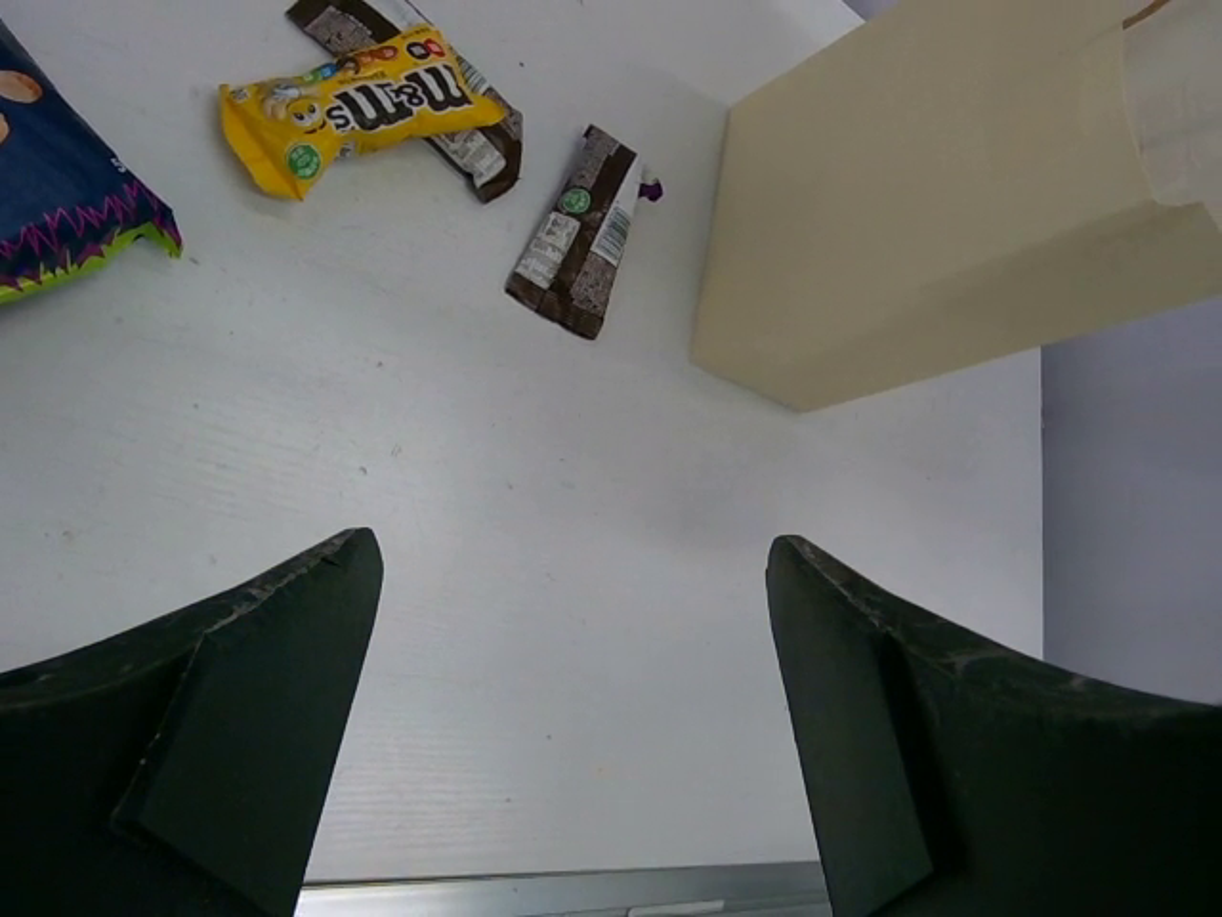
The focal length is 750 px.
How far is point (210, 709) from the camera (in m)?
0.087
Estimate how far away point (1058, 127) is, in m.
0.306
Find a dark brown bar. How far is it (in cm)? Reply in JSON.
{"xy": [579, 232], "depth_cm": 43.9}
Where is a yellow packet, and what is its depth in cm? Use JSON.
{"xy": [361, 119], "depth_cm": 35.3}
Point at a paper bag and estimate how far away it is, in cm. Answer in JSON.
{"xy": [934, 211], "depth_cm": 35.8}
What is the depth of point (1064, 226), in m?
0.307
